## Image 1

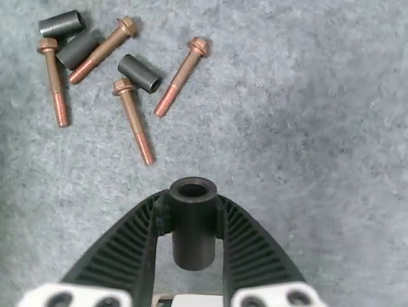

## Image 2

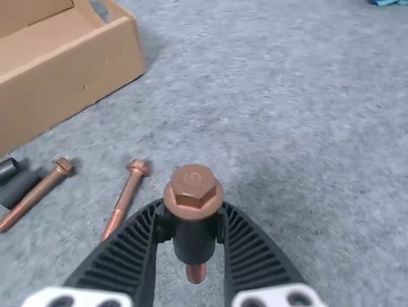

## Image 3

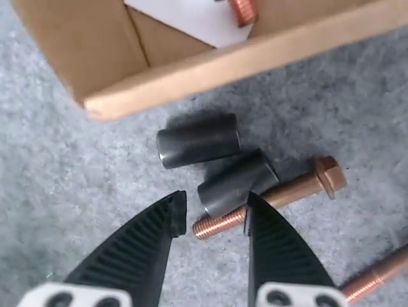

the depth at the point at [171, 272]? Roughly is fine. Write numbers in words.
Six inches
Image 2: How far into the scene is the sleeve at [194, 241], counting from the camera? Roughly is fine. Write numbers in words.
Five inches
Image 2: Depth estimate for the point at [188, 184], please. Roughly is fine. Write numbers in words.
Four inches
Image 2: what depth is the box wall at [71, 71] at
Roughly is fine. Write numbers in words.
Ten inches
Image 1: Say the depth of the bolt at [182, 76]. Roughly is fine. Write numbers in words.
Ten inches
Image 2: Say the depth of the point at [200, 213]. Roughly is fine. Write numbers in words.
Four inches
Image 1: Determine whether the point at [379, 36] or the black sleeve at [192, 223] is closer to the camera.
The black sleeve at [192, 223]
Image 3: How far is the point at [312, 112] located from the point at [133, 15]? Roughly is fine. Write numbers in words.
Three inches
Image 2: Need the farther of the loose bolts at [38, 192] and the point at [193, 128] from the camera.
The point at [193, 128]
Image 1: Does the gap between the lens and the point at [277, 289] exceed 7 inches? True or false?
False
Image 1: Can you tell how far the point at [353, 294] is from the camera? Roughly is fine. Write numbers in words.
Ten inches
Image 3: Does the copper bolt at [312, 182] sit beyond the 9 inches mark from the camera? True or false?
False
